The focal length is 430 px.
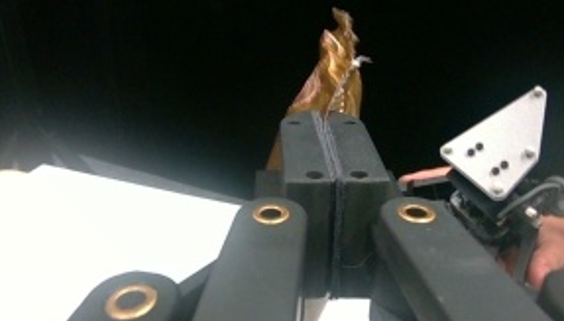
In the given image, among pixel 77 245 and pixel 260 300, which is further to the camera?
pixel 77 245

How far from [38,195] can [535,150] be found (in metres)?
0.487

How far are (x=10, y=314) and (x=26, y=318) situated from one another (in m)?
0.015

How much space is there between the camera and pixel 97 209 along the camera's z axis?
0.467 metres

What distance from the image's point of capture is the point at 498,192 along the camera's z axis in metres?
0.269

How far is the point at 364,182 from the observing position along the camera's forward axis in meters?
0.084

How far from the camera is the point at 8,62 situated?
1175 mm

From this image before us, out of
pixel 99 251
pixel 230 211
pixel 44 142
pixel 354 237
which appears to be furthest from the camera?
pixel 44 142

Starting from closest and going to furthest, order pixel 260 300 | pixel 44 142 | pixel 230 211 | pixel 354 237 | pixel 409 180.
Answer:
pixel 260 300 → pixel 354 237 → pixel 409 180 → pixel 230 211 → pixel 44 142

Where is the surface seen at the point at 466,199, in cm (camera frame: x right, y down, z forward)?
(13.4, 2.8, 30.5)

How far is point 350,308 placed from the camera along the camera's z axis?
0.360 m

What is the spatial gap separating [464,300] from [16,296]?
15.68 inches

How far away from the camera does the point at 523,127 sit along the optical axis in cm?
27.4

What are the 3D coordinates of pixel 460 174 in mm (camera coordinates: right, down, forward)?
(129, 10, 304)

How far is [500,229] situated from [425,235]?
254mm

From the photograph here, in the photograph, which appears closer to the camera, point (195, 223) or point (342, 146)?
point (342, 146)

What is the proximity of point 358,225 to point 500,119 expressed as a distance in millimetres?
237

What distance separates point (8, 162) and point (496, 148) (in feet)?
4.785

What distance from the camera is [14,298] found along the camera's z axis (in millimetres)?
353

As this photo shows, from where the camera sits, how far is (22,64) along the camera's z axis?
1.214m

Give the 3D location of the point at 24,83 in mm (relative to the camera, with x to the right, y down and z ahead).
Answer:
(-737, -220, 1231)

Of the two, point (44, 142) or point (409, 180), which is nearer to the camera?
point (409, 180)

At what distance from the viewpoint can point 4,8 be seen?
1125 mm
